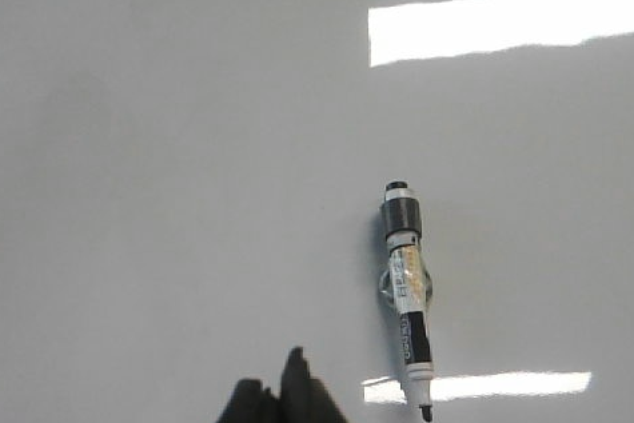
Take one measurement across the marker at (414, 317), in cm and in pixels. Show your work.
Real size ≈ 13.7 cm
Edge pixels: (396, 181), (429, 420)
Apparent size = √((429 − 396)² + (420 − 181)²) = 241 px
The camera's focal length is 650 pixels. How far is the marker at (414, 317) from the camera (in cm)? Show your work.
Depth = focal length × real size / apparent size = 650 × 13.7 / 241 = 37.0 cm
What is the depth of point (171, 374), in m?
0.381
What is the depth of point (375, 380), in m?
0.374
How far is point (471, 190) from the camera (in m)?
0.399
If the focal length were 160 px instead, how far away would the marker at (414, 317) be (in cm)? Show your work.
Depth = focal length × real size / apparent size = 160 × 13.7 / 241 = 9.1 cm
